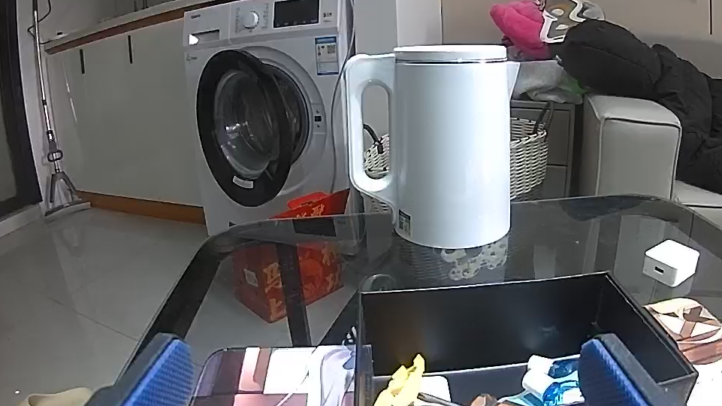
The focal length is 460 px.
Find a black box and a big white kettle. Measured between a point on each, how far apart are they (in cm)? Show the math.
Black box: pixel (478, 335), depth ~ 30.3 cm
Big white kettle: pixel (445, 186), depth ~ 50.5 cm
Gap across the image ~ 10.8 cm
Depth gap = 50.5 - 30.3 = 20.2 cm
Distance = sqrt(gap across the image**2 + depth gap**2) = sqrt(10.8**2 + 20.2**2) = 22.9 cm
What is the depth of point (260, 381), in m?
0.31
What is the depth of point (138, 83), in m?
1.66
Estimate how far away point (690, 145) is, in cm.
90.1
